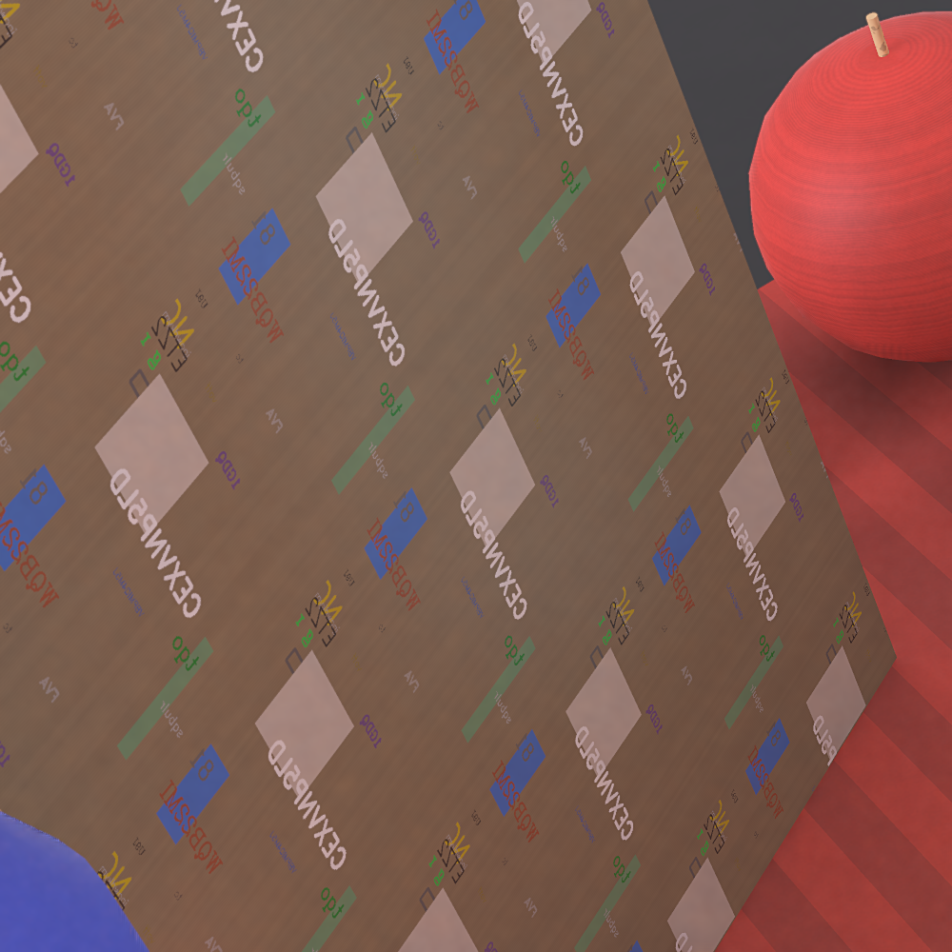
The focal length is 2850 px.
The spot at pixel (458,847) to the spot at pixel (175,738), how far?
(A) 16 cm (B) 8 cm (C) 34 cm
B
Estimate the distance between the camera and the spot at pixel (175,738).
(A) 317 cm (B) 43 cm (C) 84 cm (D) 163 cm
B
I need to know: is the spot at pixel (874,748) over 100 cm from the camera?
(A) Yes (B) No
B
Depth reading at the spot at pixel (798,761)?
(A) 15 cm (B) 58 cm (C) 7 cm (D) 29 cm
B
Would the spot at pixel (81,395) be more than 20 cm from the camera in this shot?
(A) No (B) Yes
B
